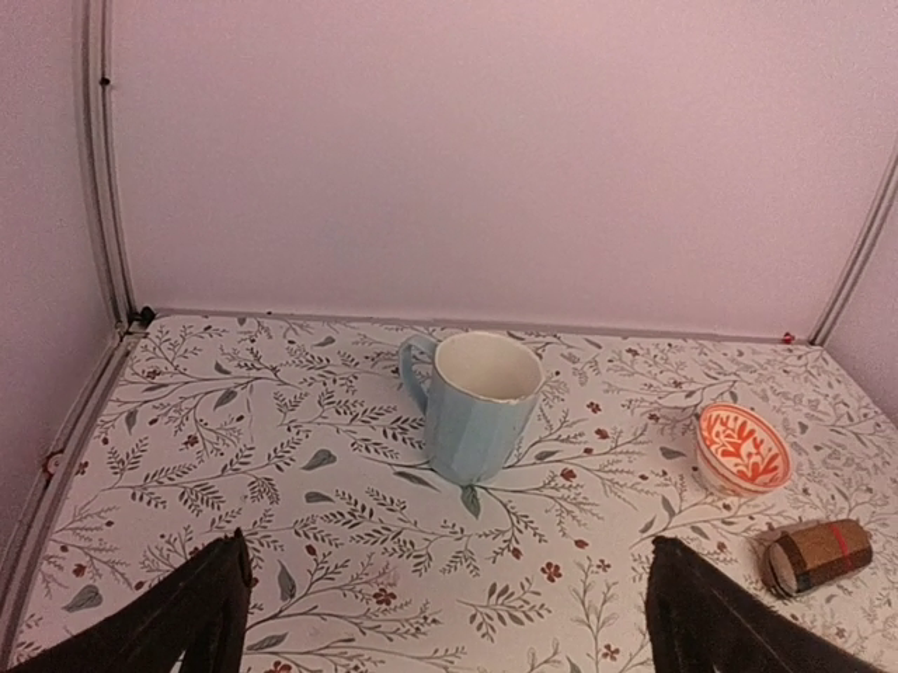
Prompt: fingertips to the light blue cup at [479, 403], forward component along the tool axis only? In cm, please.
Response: 20.4 centimetres

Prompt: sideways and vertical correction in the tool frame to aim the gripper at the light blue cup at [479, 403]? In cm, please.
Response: right by 2.2 centimetres / down by 9.4 centimetres

